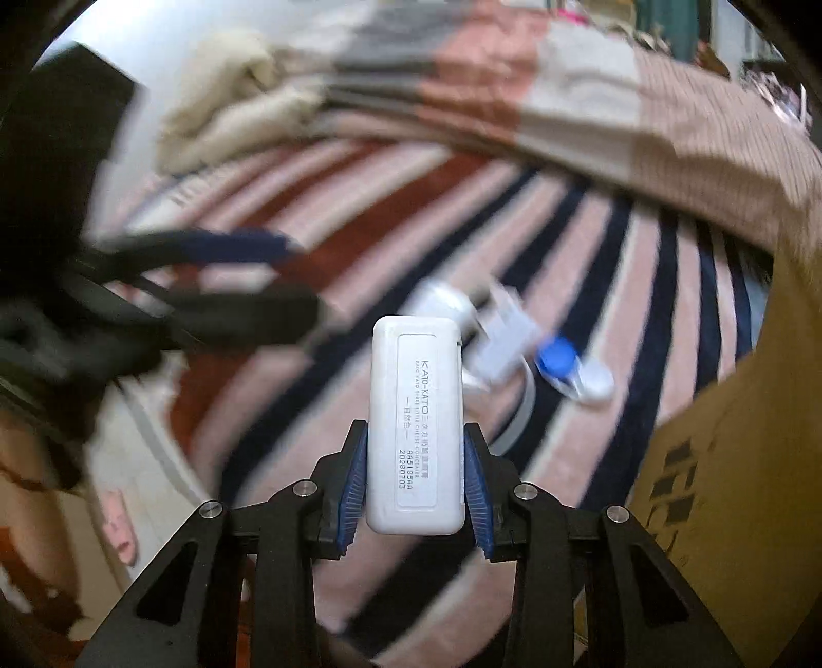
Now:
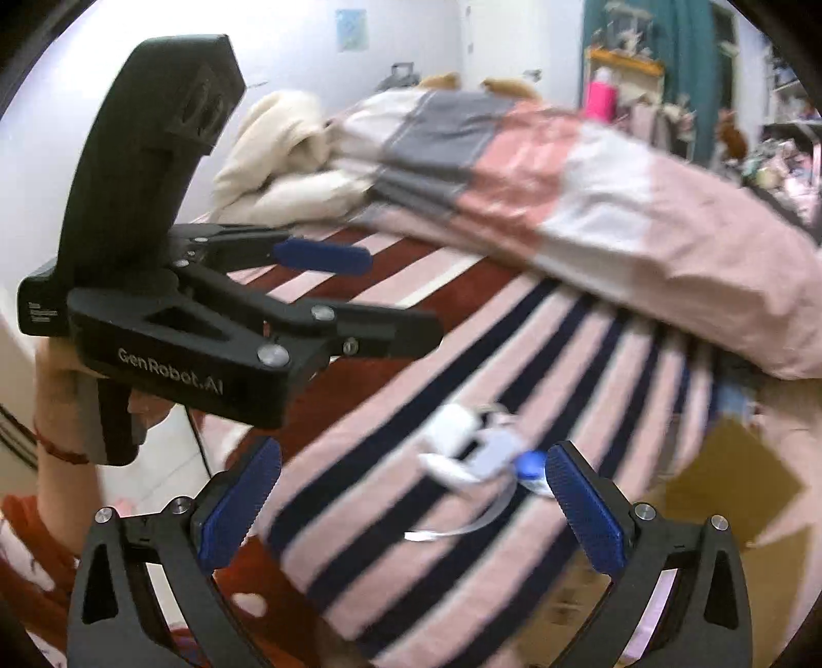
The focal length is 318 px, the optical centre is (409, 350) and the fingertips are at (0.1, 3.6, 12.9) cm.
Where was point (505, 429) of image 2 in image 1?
[515, 312]
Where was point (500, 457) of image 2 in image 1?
[509, 353]
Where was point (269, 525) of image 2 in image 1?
[219, 478]
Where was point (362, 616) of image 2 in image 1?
[346, 606]
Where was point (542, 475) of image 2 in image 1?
[575, 369]
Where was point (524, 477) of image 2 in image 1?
[553, 374]
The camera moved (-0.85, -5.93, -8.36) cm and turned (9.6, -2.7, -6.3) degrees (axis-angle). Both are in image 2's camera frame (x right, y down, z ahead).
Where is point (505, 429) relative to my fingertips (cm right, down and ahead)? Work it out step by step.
In image 1: (515, 312)
Lens distortion: too large to triangulate
Depth by eye ≈ 29.1 cm
Right of the camera ≈ 9.3 cm
Down from the camera ≈ 7.6 cm
From the fingertips = (right, down, depth) - fingertips = (9.3, 7.6, 29.1) - (0.1, 3.6, 12.9) = (9.2, 4.0, 16.2) cm
Between the fingers? no
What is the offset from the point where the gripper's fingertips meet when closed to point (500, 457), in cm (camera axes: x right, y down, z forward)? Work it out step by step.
In image 1: (509, 353)
Lens distortion: too large to triangulate
Depth by eye ≈ 27.5 cm
Right of the camera ≈ 8.5 cm
Down from the camera ≈ 9.9 cm
From the fingertips = (right, down, depth) - fingertips = (8.5, 9.9, 27.5) - (0.1, 3.6, 12.9) = (8.4, 6.3, 14.6) cm
Between the fingers? no
